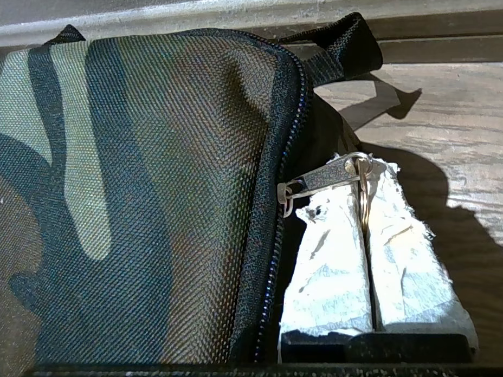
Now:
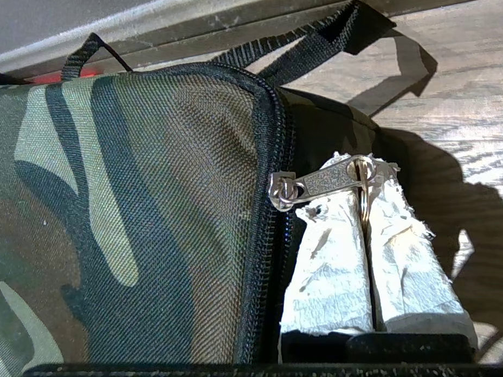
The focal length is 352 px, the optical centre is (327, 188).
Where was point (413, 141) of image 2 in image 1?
hidden
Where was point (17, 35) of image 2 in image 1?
out of view
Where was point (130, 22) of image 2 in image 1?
[95, 26]
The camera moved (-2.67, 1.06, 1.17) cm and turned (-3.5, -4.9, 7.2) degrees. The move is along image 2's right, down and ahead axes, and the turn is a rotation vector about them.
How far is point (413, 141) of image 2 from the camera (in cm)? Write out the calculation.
Same point in image 1: hidden, so can't triangulate
Depth: about 27.1 cm
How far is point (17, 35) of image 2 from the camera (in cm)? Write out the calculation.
Same point in image 1: out of view, so can't triangulate
Depth: about 41.8 cm
